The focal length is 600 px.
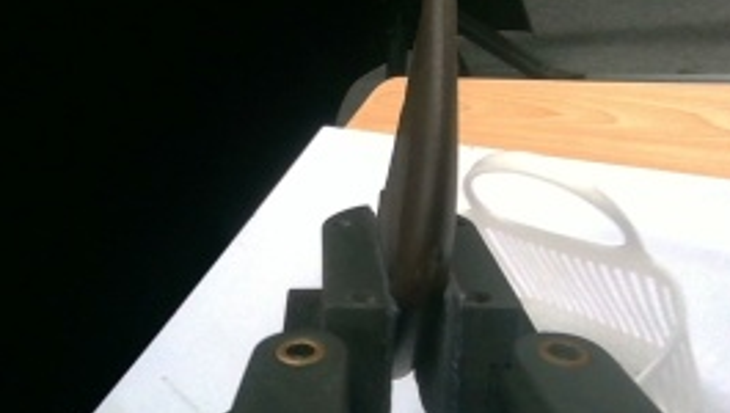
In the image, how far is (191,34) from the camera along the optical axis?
3.951ft

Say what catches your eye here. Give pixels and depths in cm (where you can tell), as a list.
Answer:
- utensil (425, 158)
- basket (596, 284): 29.3 cm

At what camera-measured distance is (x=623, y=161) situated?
43.2 cm

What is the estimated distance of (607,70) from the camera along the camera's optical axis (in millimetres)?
1383

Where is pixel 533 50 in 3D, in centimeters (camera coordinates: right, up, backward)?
(42.7, 39.7, -156.6)

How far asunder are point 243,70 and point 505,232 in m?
1.090

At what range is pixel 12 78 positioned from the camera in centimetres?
98.9

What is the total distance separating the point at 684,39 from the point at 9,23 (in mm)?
1322

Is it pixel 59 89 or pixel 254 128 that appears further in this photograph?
pixel 254 128

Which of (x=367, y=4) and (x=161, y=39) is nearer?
(x=161, y=39)

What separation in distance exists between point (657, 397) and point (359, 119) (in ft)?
1.527

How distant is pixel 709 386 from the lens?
0.961 feet

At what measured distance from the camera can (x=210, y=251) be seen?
130.1 cm

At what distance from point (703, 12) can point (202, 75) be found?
1.086m

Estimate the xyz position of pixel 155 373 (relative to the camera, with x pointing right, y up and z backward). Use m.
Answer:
(-0.188, -0.149, -0.522)

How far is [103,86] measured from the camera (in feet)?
3.586

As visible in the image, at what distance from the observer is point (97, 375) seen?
3.785ft

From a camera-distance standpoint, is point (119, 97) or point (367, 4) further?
point (367, 4)
